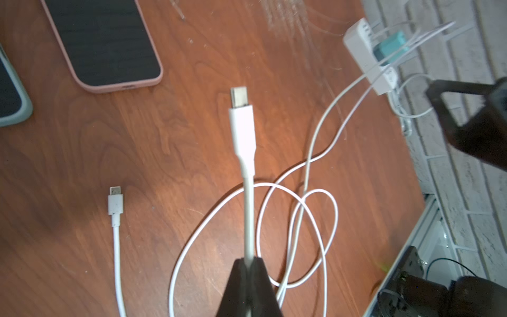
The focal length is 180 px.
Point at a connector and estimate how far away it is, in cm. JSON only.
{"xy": [115, 198], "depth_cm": 16.0}
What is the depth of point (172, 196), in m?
0.185
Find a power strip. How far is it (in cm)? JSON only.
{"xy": [358, 38], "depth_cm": 36.8}
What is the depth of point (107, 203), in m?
0.159
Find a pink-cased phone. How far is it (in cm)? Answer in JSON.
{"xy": [129, 85], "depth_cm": 17.4}
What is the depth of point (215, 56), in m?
0.229
